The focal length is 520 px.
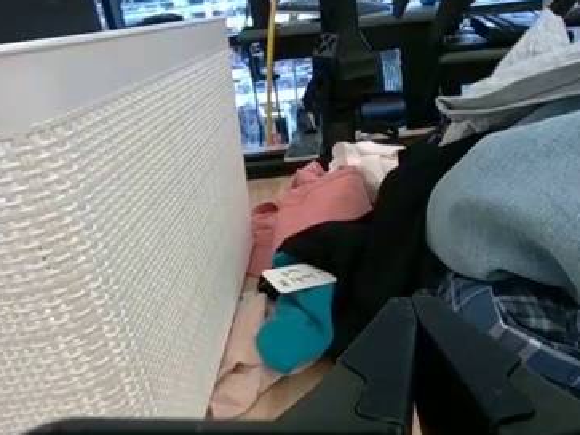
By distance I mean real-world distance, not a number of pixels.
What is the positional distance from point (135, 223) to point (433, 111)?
111.4cm

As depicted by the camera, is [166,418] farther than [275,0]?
No

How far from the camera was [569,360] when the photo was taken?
0.254 metres

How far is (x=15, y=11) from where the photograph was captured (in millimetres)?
3232

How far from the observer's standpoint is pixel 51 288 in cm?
20.7

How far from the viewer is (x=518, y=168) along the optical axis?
0.944 feet

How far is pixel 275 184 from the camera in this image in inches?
31.07

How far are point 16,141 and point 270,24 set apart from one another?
1258mm

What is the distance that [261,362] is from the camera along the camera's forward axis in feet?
1.208

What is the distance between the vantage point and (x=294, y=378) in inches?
14.15

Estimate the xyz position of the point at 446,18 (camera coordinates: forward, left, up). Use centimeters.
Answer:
(52.5, -16.3, 20.6)

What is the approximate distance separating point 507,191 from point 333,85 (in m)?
0.436

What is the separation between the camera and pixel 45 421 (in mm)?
232

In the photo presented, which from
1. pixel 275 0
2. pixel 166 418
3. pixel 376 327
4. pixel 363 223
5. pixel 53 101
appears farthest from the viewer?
pixel 275 0

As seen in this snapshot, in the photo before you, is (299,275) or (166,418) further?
(299,275)

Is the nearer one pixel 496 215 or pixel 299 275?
pixel 496 215

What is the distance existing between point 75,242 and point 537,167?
237mm

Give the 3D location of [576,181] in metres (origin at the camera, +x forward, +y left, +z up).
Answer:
(0.264, -0.155, 0.020)

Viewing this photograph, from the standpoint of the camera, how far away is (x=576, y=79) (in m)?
0.319

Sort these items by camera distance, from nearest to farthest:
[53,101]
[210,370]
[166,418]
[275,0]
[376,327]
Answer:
[376,327]
[53,101]
[166,418]
[210,370]
[275,0]

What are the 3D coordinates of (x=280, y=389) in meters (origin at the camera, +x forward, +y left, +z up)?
(0.350, 0.006, -0.117)

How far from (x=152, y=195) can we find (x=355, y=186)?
0.831 ft

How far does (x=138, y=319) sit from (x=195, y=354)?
7.9 cm
